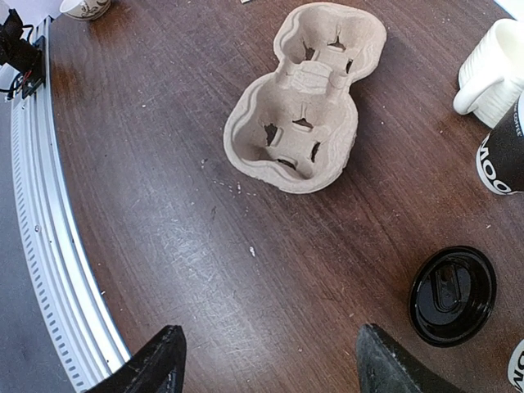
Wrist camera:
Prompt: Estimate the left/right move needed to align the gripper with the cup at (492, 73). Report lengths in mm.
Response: Right: 194 millimeters

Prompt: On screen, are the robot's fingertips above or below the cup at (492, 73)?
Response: Below

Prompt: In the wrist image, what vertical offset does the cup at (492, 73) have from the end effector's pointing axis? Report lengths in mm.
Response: Up: 116 millimeters

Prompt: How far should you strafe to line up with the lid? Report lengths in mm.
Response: Right: 166 millimeters

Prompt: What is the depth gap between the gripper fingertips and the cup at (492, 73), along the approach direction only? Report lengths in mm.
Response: 134 millimeters

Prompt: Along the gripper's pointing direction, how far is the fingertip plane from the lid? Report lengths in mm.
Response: 85 millimeters

